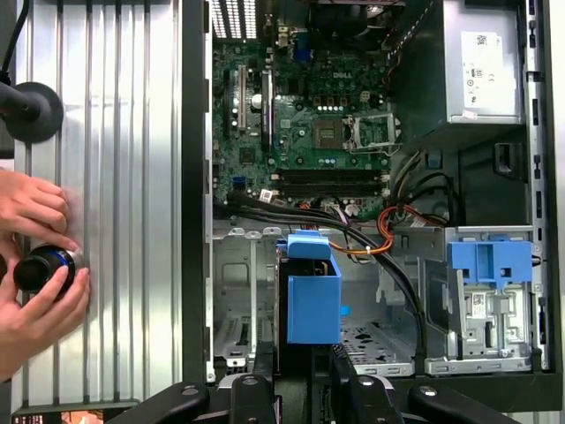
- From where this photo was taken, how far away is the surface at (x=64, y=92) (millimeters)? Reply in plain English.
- The surface at (x=64, y=92) is at a depth of 480 millimeters.
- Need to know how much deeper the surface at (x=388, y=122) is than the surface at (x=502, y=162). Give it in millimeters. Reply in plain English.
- Seen from the camera, the surface at (x=388, y=122) lies further off than the surface at (x=502, y=162) by about 121 millimeters.
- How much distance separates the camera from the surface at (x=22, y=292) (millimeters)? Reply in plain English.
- From the lens, the surface at (x=22, y=292) is about 434 millimeters away.
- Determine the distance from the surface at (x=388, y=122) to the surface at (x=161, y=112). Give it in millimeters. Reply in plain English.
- The estimated distance from the surface at (x=161, y=112) to the surface at (x=388, y=122) is 315 millimeters.
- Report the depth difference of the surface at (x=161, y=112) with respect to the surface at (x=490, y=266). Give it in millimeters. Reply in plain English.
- Compared with the surface at (x=490, y=266), the surface at (x=161, y=112) is farther from the lens by 152 millimeters.
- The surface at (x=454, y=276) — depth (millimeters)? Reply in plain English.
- From the look of it, the surface at (x=454, y=276) is 312 millimeters from the camera.
